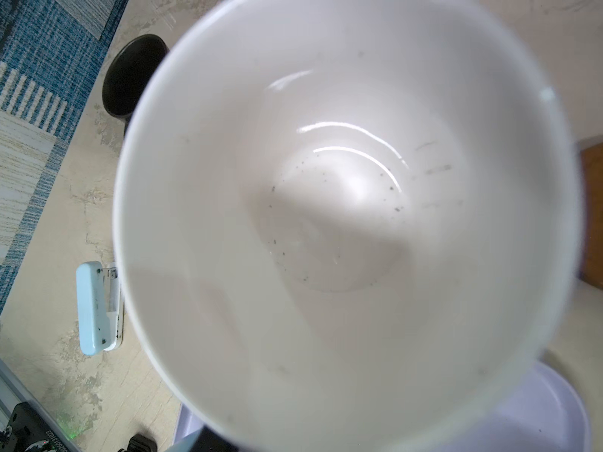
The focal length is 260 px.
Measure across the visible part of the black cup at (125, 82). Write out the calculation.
Physical size ≈ 8.9 cm
Edges: (109, 114), (151, 34)
Apparent size = √((151 − 109)² + (114 − 34)²) = 90 px
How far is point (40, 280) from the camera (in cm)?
42.3
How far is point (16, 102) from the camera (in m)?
0.451
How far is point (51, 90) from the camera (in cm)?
48.8
